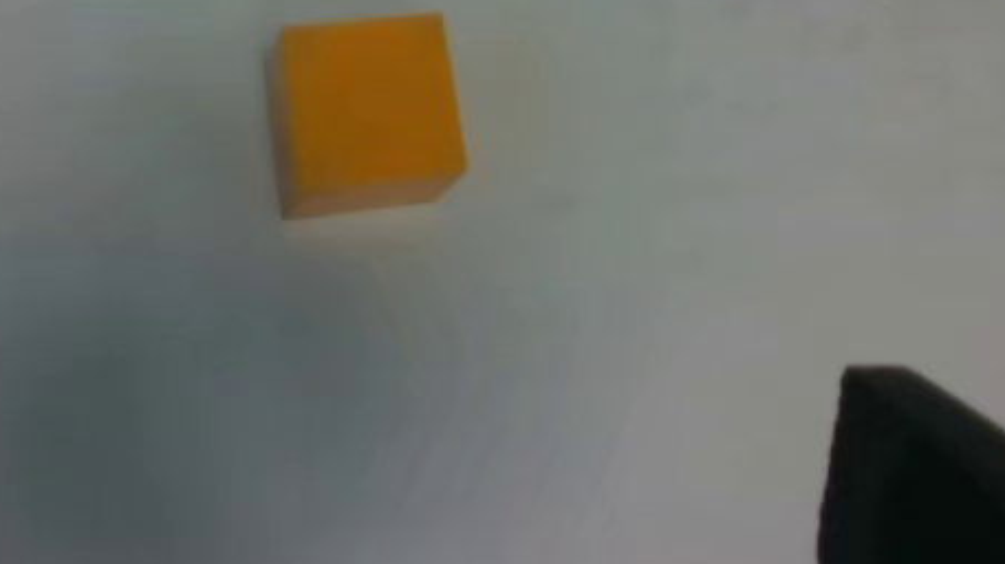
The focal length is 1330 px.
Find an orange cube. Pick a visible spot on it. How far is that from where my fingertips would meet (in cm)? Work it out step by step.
Where the fingertips would meet: pixel (403, 413), depth ≈ 12.4 cm
Orange cube: pixel (366, 128), depth ≈ 30.7 cm
Forward = object depth − fingertip depth = 30.7 − 12.4 = 18.3 cm
Right of the fingertips ≈ -0.3 cm
Down from the fingertips ≈ -2.1 cm
Straight-line distance = √(forward² + right² + down²) = √(18.3² + (-0.3)² + (-2.1)²) = 18.4 cm
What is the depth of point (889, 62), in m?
0.373
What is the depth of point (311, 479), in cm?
32.5
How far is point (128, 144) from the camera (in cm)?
33.9
